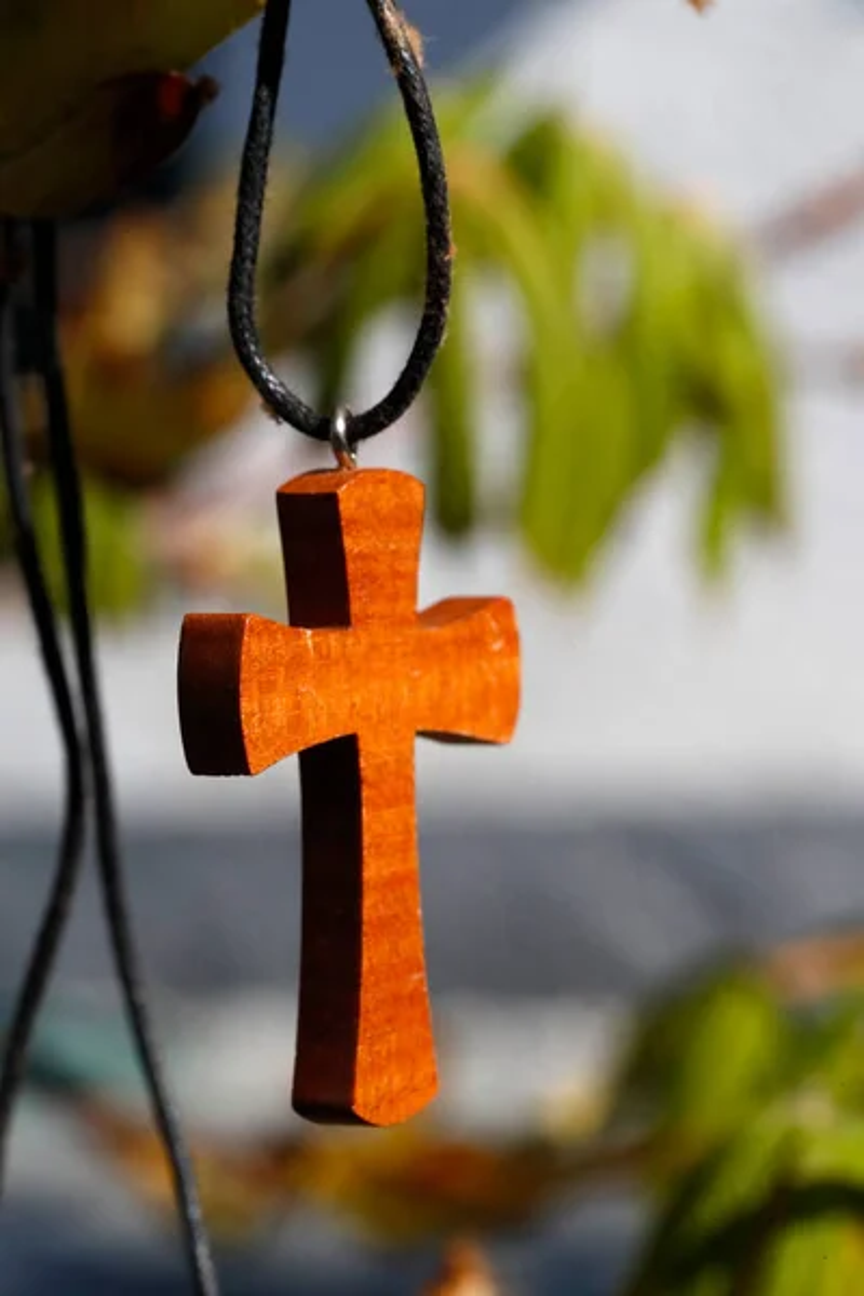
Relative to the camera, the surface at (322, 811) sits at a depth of 160 mm.
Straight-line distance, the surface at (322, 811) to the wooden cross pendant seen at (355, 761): 4 mm.
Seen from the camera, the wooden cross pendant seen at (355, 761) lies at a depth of 159 mm.
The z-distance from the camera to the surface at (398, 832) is 161 mm.
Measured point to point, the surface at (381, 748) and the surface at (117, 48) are 48 mm apart.
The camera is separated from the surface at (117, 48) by 163 mm.
